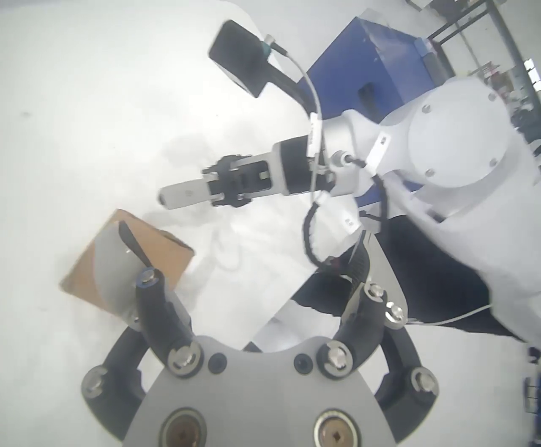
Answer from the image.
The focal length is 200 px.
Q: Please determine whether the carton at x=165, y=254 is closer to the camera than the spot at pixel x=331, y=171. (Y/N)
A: N
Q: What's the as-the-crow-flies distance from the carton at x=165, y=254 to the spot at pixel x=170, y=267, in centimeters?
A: about 1.4 cm
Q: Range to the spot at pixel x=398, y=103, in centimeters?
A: about 41.4 cm
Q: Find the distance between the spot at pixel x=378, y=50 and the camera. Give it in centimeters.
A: about 40.2 cm
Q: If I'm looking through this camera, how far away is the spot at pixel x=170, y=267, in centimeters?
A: about 19.9 cm
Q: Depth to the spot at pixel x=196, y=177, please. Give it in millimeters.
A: about 313 mm
